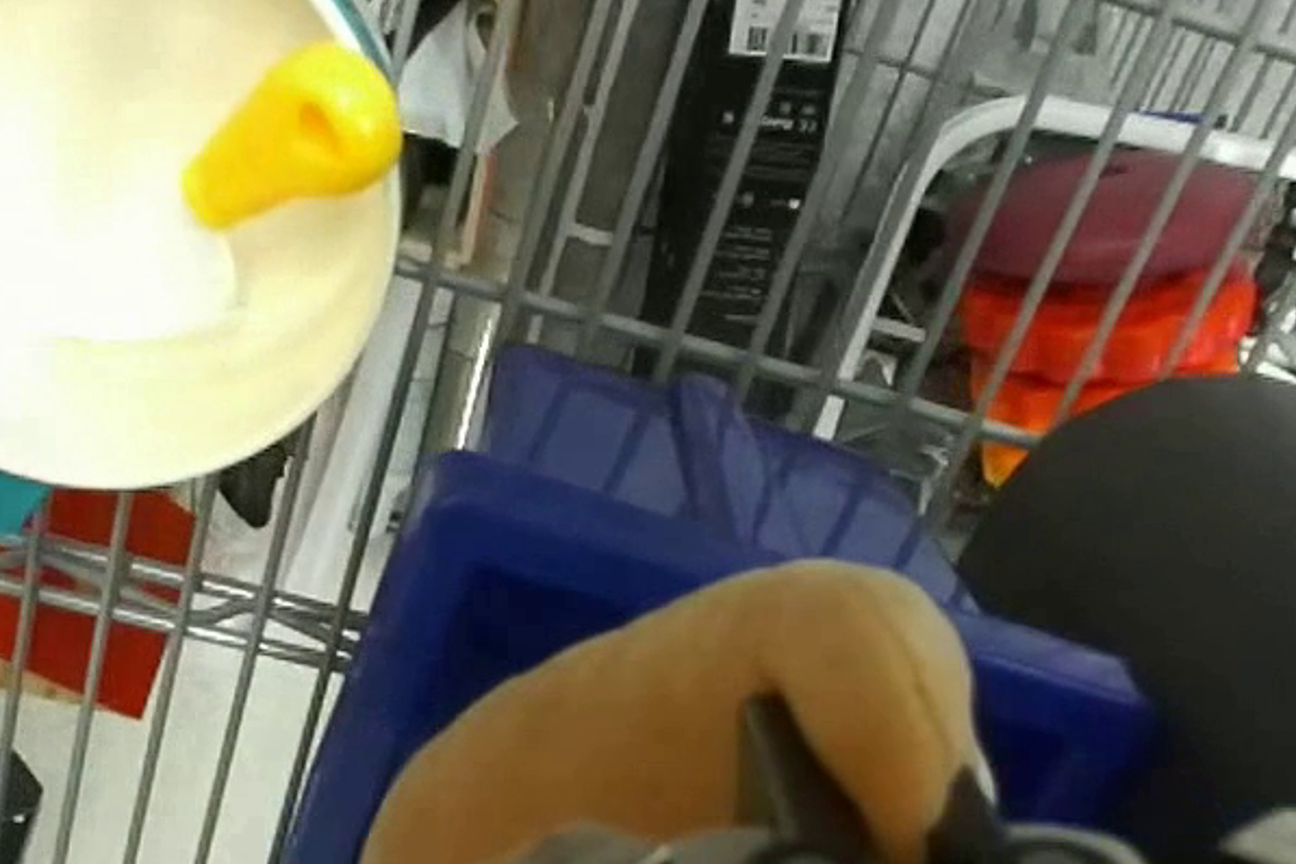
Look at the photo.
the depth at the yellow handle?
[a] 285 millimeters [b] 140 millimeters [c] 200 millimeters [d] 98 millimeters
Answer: [a] 285 millimeters
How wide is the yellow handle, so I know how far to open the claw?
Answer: 21 millimeters
